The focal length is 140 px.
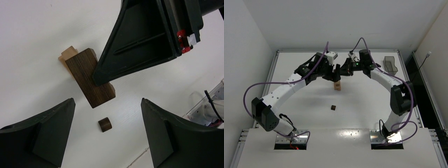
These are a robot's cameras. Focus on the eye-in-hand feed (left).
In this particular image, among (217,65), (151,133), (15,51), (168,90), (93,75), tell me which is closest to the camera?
(151,133)

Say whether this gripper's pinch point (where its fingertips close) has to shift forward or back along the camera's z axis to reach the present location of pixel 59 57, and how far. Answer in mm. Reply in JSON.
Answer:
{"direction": "forward", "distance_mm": 197}

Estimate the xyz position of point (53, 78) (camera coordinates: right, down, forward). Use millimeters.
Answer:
(-154, -14, 352)

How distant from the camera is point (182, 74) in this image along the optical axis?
0.465 m

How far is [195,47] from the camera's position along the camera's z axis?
0.480m

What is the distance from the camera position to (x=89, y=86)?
0.147 meters

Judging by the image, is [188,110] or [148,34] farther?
[188,110]

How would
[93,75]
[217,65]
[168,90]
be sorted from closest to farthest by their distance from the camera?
[93,75] → [168,90] → [217,65]

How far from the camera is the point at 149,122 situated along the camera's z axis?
0.114 m

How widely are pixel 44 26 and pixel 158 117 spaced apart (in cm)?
36.6

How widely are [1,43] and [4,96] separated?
12.4cm

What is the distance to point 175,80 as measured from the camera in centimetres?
45.7

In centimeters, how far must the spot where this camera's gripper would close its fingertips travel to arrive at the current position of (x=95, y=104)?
1.4

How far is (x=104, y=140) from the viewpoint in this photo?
1.283ft

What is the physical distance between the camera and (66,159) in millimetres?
362

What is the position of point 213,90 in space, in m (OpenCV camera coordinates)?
(0.365, 0.023, 0.494)

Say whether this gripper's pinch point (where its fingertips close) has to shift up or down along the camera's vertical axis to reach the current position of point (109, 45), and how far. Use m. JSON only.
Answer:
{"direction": "up", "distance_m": 0.055}

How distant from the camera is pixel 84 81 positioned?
0.146m

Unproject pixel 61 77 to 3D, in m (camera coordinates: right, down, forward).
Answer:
(-0.135, -0.016, 0.357)

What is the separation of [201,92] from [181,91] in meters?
0.086

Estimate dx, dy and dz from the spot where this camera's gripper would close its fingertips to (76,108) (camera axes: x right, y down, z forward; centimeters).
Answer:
(-9.2, 4.5, 21.9)

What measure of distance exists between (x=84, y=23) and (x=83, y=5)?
5.1cm

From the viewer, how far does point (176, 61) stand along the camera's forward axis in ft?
1.501

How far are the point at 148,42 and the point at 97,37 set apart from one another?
0.928ft

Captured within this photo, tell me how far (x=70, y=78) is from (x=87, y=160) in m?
0.232

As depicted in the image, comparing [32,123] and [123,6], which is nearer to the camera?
[32,123]

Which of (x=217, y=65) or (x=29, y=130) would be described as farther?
(x=217, y=65)
